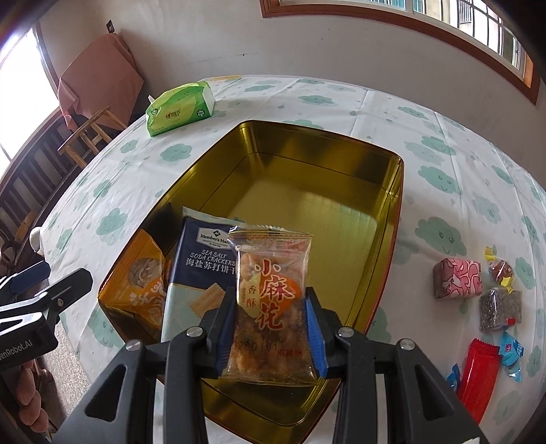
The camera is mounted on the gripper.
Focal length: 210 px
The twist-snack packet near (270, 301) lies at roughly 11 centimetres from the camera.
Out of point (275, 388) and point (410, 265), closest to the camera is point (275, 388).
Of point (368, 259) and the orange packet near (143, 290), the one sitting further away is point (368, 259).
Of the cracker packet near (198, 273) and point (427, 144), the camera is closer to the cracker packet near (198, 273).
Comparing how far point (380, 127) and point (235, 414) are from the camera, the nearer is point (235, 414).
The distance separating the cracker packet near (198, 273) and the twist-snack packet near (270, 301) is roughly 6 centimetres.
The estimated depth of point (372, 285) from the camera is 14 centimetres.
The orange packet near (143, 290) lies at a distance from point (275, 388) of about 12 centimetres.
